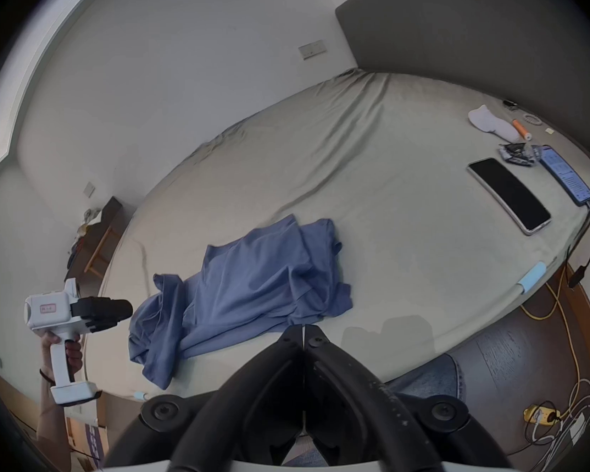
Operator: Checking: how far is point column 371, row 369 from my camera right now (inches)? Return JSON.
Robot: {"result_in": 6.3}
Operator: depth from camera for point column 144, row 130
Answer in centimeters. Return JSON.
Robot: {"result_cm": 109.0}
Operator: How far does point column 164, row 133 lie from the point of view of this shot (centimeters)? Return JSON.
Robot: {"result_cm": 116.0}
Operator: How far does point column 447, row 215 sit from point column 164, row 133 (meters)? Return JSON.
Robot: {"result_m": 1.664}
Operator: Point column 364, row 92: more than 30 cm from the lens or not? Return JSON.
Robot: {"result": true}
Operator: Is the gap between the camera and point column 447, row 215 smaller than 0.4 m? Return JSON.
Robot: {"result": true}
